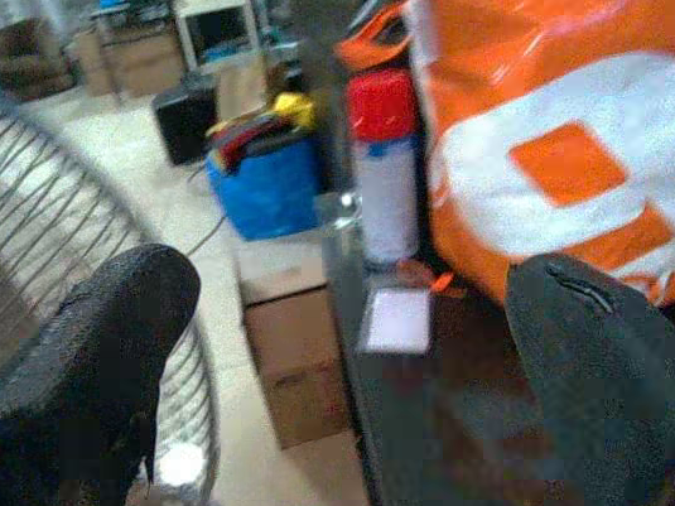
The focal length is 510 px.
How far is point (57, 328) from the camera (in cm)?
7.1
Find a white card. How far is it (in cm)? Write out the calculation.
Position in the image: (400, 312)
Endpoints: (369, 321), (429, 321)
Size in the image = 429 - 369 = 60 px
True size ≈ 5.3 cm
Distance from the camera = focal length × true size / size in the image = 510 × 5.3 / 60 = 45.0 cm
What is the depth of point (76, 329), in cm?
6.9
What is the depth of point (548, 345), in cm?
8.5
